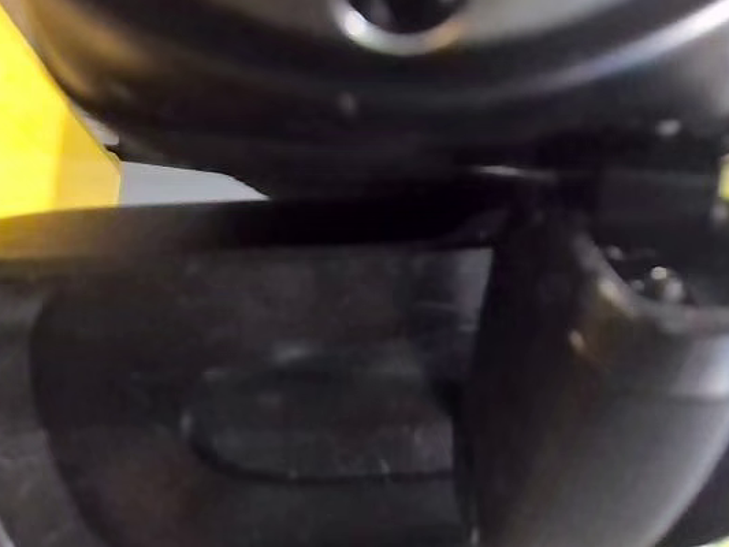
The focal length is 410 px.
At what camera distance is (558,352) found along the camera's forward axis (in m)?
0.044

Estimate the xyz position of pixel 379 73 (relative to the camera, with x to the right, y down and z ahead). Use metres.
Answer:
(0.002, -0.021, 0.043)

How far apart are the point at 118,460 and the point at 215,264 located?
47mm

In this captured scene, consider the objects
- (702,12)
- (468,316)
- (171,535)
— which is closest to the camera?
(702,12)

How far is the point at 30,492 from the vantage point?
0.085 m

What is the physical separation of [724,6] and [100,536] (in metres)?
0.132

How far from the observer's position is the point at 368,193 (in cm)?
6.1

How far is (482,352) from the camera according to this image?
0.060 m

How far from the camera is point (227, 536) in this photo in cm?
9.0

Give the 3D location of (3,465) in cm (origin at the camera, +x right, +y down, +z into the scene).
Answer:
(-6.7, 3.6, 8.2)

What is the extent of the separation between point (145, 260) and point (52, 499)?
0.192 ft

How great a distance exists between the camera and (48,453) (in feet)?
0.270

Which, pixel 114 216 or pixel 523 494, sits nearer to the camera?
pixel 523 494

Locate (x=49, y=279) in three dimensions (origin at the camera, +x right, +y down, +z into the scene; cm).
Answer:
(-4.9, 0.1, 7.0)

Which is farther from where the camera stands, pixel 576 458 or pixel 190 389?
pixel 190 389

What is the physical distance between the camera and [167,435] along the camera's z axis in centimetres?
8.0

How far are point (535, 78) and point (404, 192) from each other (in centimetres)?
2.4

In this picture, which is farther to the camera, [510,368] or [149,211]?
[149,211]

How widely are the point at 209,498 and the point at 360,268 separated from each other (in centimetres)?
5.9

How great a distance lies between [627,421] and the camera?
0.041m

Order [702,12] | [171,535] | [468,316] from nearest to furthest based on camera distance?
[702,12] → [468,316] → [171,535]

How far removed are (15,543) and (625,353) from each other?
121 millimetres

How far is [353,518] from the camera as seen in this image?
87mm
